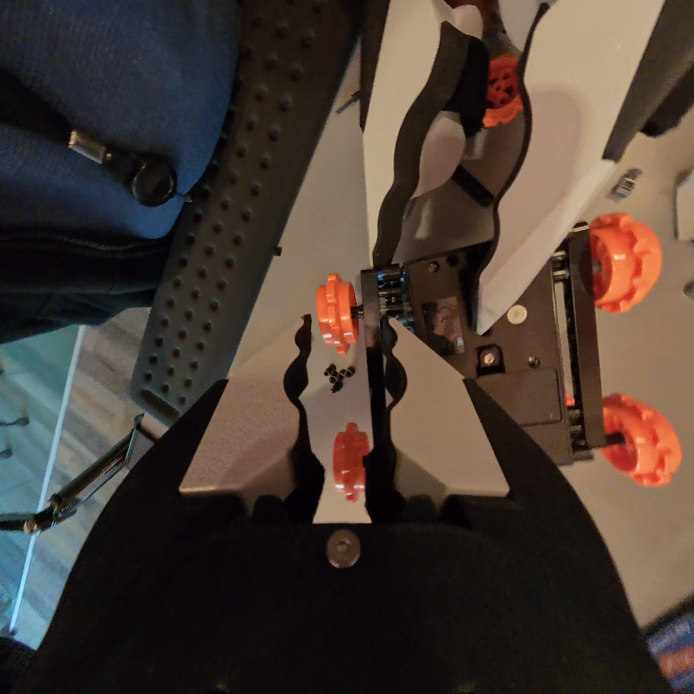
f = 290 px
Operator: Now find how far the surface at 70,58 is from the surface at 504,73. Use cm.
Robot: about 24 cm
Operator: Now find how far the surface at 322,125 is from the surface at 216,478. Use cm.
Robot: about 27 cm
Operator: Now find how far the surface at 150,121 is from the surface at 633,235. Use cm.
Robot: about 27 cm
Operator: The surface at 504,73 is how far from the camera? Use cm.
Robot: about 18 cm
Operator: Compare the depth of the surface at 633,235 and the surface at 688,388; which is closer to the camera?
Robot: the surface at 633,235
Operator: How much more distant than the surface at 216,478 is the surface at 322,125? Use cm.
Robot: about 17 cm
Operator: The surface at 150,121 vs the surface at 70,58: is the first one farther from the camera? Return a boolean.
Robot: true
